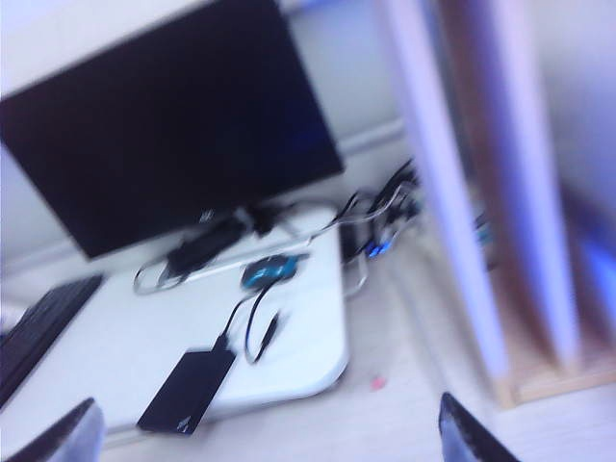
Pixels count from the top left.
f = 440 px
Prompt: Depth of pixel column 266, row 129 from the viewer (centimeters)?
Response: Roughly 73.8 cm from the viewpoint.

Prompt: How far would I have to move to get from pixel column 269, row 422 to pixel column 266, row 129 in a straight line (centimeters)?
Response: The distance is about 45.3 cm.

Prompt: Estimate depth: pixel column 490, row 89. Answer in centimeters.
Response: It's 34.6 cm away.

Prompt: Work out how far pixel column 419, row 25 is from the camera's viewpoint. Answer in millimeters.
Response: It's roughly 291 mm from the lens.

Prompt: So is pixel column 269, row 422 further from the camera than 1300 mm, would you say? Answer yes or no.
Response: no

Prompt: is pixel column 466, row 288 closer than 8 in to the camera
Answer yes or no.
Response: no

